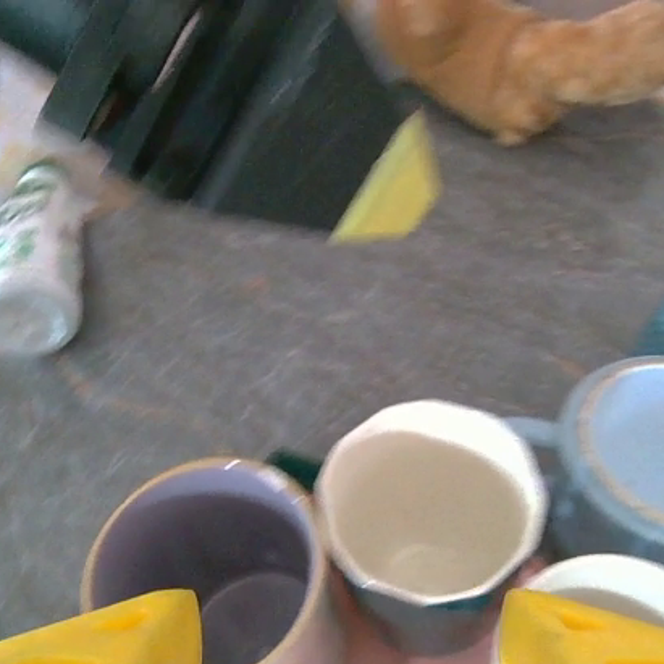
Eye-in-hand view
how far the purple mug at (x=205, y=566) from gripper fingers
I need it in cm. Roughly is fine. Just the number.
22

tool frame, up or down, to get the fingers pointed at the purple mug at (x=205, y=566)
down

